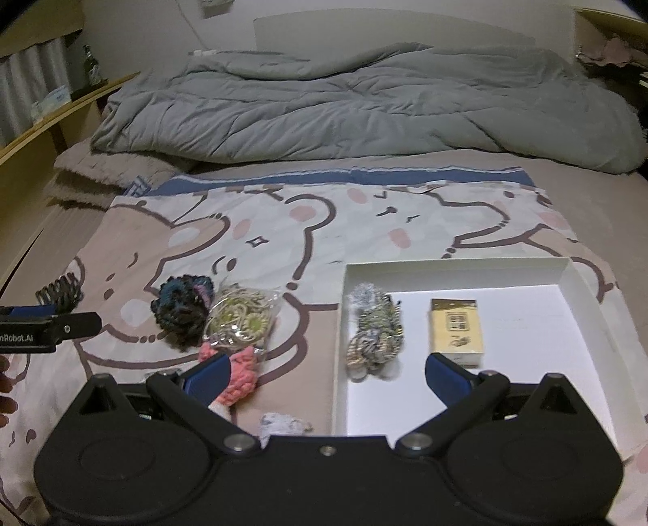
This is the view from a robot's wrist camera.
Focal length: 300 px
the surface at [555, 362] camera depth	0.271 m
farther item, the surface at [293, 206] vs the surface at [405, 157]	the surface at [405, 157]
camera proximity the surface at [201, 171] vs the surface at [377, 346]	the surface at [377, 346]
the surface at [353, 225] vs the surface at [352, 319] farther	the surface at [353, 225]
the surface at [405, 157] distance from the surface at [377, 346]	0.536 m
